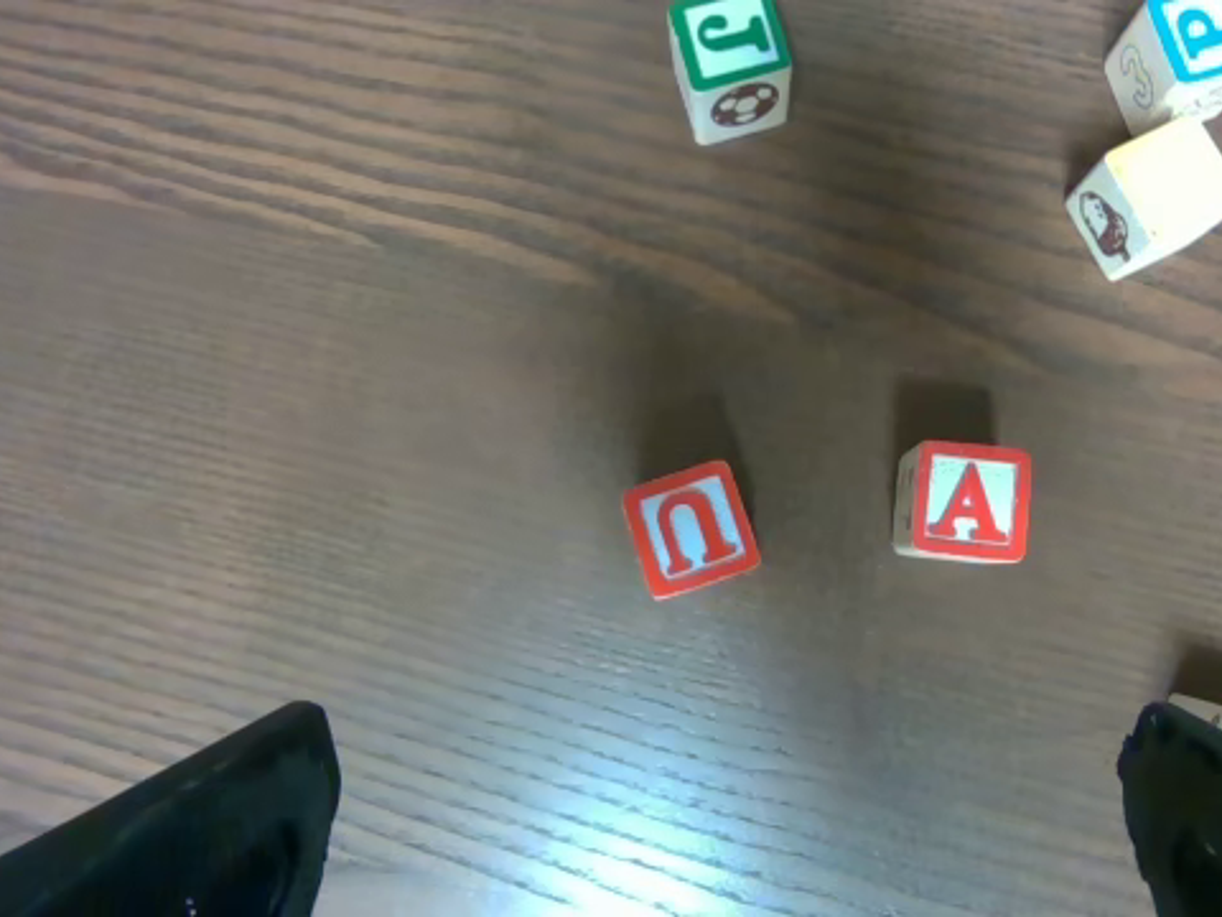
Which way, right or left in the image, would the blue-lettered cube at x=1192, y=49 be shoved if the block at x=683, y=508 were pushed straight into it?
Right

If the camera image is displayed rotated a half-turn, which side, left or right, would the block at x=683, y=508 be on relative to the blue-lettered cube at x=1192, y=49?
Right

